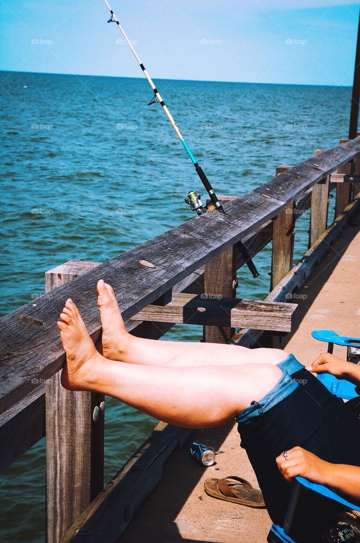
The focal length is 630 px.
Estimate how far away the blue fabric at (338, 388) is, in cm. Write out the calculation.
Edge pixels: (318, 380), (359, 395)
Physical span ≈ 15.3 cm
Span in the image = √((359 - 318)² + (395 - 380)²) = 44 px
Depth = focal length · physical span / span in the image = 630 · 15.3 / 44 = 219.1 cm
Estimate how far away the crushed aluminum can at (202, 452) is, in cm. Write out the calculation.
Edge pixels: (190, 446), (215, 463)
Physical span ≈ 13.1 cm
Span in the image = √((215 - 190)² + (463 - 446)²) = 30 px
Depth = focal length · physical span / span in the image = 630 · 13.1 / 30 = 275.1 cm
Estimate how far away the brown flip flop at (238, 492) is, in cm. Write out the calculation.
Edge pixels: (204, 484), (263, 499)
Physical span ≈ 24.4 cm
Span in the image = √((263 - 204)² + (499 - 484)²) = 61 px
Depth = focal length · physical span / span in the image = 630 · 24.4 / 61 = 252.0 cm
